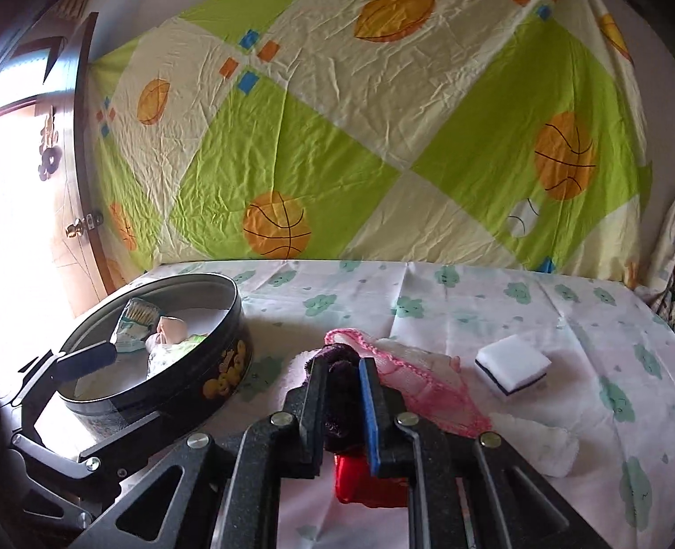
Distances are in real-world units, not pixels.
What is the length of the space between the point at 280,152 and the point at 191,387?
399mm

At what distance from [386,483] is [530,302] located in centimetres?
33.8

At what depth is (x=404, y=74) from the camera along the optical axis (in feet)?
1.096

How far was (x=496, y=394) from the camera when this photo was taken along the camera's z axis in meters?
0.192

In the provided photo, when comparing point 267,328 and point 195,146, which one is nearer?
point 267,328

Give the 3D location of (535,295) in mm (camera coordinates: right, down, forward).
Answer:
(298, 26, 332)

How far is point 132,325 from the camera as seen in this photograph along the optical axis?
0.938 ft

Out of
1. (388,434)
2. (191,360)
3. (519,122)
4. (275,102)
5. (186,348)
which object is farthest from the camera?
(275,102)

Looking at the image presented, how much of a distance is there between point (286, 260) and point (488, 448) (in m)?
0.523

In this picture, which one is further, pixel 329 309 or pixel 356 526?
pixel 329 309

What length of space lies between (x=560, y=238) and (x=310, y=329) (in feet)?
1.491

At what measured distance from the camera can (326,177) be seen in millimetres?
444

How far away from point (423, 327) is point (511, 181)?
11.76 inches

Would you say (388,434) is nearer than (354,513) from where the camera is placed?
Yes

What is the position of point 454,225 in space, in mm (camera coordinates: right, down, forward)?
(203, -87, 440)

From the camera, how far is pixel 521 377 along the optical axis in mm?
175

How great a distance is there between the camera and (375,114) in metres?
0.376

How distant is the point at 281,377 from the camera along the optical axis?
0.828 ft

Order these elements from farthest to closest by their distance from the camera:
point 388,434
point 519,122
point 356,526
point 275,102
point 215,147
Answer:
point 215,147
point 275,102
point 519,122
point 356,526
point 388,434

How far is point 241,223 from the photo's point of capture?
0.530 meters

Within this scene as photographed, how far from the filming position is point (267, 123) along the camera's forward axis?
1.386 feet

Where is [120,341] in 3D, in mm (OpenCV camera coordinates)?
(-274, 77, 255)

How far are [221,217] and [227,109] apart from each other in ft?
0.751
